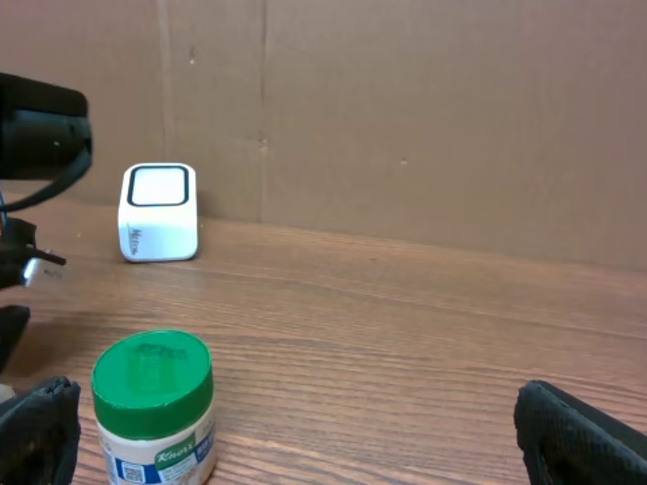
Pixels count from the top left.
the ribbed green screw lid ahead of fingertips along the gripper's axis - 4.8 inches
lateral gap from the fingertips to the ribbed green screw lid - 3.4 inches to the left
